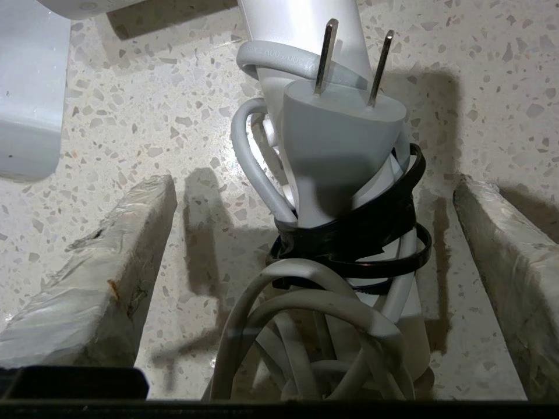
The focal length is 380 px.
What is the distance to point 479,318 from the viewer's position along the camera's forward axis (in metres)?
0.151

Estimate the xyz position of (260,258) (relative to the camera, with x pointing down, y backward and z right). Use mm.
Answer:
(20, -149, -8)

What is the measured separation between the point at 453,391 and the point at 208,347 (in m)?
0.104

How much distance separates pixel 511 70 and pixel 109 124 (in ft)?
0.508

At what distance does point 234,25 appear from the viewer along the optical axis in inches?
5.57

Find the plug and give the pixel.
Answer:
(339, 146)

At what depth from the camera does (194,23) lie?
141mm

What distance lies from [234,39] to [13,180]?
4.13 inches

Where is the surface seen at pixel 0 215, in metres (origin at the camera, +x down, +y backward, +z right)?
(0.002, -0.152, -0.114)

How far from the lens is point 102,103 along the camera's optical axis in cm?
14.5

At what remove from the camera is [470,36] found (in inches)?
5.38

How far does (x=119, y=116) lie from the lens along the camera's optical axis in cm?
14.5

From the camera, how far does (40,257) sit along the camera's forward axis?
153mm

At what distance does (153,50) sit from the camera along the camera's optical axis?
0.142 meters

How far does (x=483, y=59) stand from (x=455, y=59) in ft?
0.034
